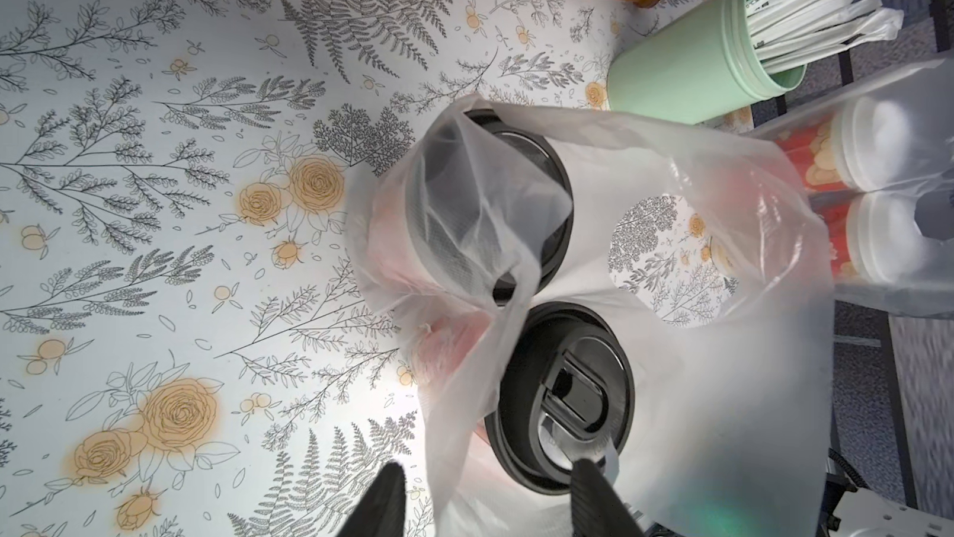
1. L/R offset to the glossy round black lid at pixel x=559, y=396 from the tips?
right: 3.7 centimeters
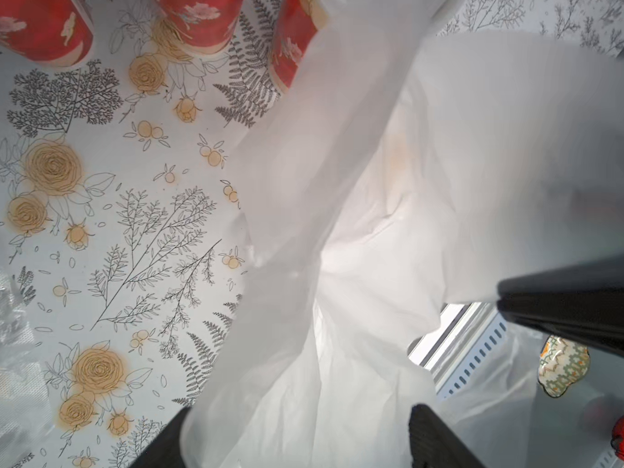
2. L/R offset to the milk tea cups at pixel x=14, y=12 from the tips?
left: 14.8 centimeters
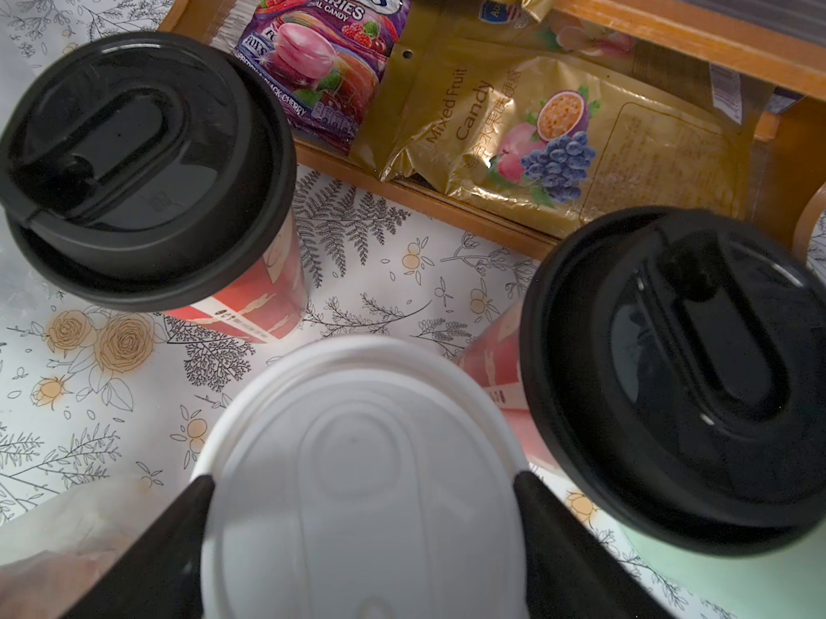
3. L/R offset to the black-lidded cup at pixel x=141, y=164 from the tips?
left: 6.2 centimeters
